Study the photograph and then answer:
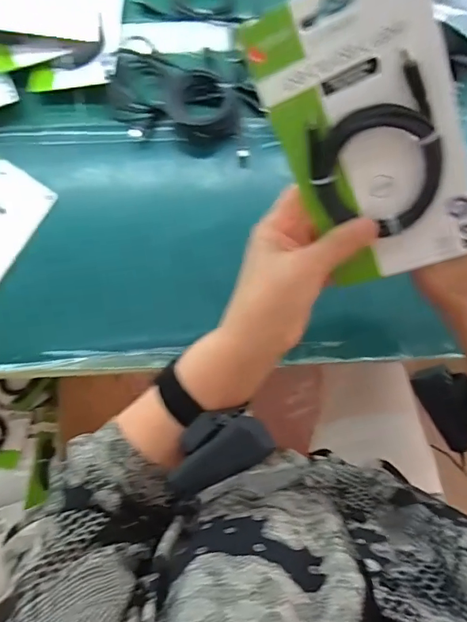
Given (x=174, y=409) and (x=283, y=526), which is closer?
(x=283, y=526)

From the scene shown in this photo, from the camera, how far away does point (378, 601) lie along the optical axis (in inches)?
8.78

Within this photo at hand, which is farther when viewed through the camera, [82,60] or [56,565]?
[82,60]

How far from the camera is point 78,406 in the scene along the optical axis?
72.0 centimetres

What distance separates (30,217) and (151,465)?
1.103 ft

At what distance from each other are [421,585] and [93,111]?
0.578 metres

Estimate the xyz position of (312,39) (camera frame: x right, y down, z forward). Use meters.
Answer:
(0.044, -0.152, 0.258)

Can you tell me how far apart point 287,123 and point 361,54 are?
54 mm

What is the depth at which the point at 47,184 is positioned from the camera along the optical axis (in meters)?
0.530

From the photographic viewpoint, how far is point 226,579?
0.231 m

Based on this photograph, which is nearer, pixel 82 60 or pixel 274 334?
pixel 274 334

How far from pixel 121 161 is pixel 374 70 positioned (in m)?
0.358

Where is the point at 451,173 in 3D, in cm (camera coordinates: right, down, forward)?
(13.3, -8.4, 28.0)

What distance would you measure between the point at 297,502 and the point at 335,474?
83 millimetres

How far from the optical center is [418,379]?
0.390 metres

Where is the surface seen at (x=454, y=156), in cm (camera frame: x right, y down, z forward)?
(13.2, -9.3, 27.5)

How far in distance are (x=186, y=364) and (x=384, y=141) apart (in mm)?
192

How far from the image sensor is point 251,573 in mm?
234

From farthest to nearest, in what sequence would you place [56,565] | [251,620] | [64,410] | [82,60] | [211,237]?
[64,410]
[82,60]
[211,237]
[56,565]
[251,620]

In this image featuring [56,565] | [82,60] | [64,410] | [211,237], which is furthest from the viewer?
[64,410]

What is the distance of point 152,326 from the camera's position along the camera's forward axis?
1.652 feet

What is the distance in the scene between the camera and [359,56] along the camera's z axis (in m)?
0.260

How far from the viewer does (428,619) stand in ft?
0.725
